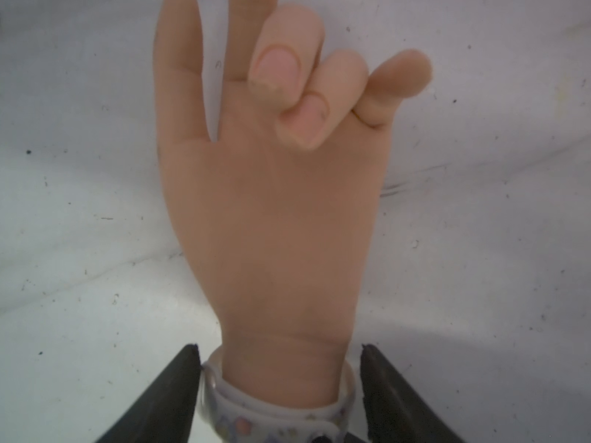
Q1. How far is the white watch at <271, 419> laterally from where the fingertips are, in cm? Use a full sentence.
A1. In the left-right direction, the white watch at <271, 419> is displaced from the claw by 0.4cm left.

